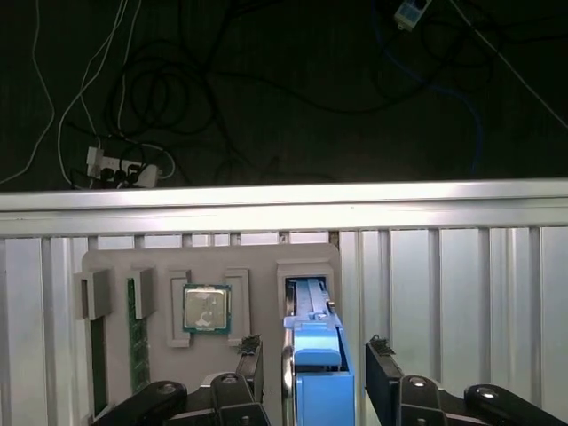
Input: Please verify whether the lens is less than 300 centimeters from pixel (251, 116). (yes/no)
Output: Yes
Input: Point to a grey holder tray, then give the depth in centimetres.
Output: (267, 265), 27.6 centimeters
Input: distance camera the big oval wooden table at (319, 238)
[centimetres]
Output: I don't see the big oval wooden table anywhere in the frame.
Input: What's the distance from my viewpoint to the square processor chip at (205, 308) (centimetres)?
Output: 26.5 centimeters
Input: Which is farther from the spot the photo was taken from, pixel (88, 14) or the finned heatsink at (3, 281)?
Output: I don't see the finned heatsink anywhere in the frame.
